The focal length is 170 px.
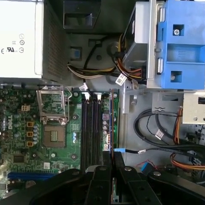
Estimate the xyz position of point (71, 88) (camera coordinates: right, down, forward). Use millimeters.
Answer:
(-58, -26, 323)

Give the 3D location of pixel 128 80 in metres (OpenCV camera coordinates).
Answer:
(0.048, -0.041, 0.316)

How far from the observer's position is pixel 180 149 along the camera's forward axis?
11.76 inches

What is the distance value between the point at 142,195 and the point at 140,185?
1.1 cm

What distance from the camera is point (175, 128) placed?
0.274 meters

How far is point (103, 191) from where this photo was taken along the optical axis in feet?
0.277

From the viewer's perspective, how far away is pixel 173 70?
16.0 centimetres

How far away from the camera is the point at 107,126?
1.021ft

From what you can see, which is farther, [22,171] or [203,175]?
[22,171]

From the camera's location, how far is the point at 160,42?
0.167 m

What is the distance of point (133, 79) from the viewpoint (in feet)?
0.949

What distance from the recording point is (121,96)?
12.73 inches

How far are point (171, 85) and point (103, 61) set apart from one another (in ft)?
0.603

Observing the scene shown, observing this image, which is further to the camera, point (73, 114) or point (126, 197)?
point (73, 114)

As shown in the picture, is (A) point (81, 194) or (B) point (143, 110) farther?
(B) point (143, 110)

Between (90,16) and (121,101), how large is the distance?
0.182 metres

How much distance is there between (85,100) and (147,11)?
18.1 centimetres

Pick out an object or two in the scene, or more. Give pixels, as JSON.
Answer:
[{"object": "ram", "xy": [112, 124]}]
